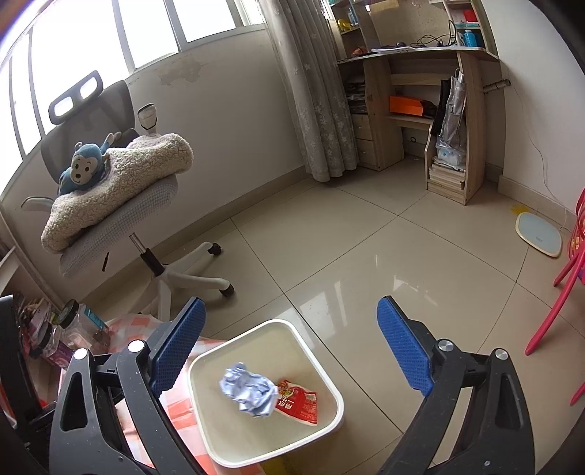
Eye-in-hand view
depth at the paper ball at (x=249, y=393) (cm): 27.4
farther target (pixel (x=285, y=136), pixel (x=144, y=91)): pixel (x=285, y=136)
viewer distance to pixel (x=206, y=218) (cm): 130.3
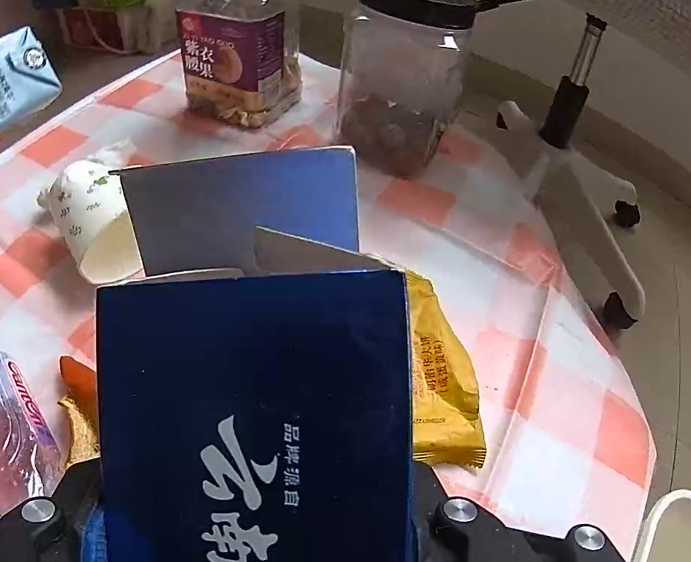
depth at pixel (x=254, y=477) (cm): 7.2
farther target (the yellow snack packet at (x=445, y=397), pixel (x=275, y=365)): yellow snack packet at (x=445, y=397)
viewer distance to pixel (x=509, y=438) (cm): 25.3
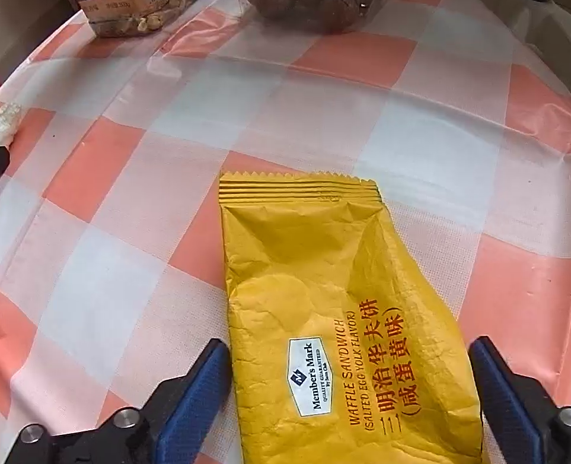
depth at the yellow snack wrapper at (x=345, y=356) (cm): 10.7
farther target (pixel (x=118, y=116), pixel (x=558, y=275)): pixel (x=118, y=116)
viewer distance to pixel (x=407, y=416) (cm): 9.2
